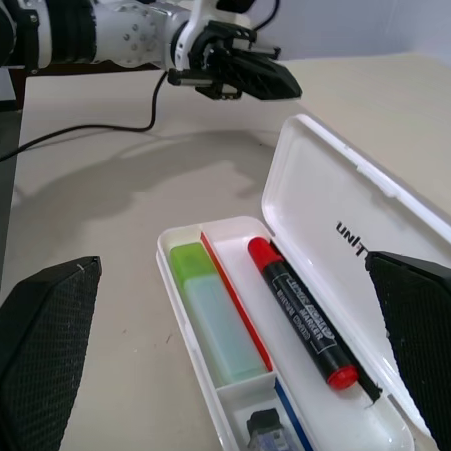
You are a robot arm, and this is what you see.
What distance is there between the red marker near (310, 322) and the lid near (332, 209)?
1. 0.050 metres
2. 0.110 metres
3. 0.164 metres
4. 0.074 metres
4
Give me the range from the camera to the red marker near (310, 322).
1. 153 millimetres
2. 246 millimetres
2
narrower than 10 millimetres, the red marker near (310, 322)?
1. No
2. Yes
1
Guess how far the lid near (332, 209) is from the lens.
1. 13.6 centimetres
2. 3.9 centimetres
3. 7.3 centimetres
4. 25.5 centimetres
4
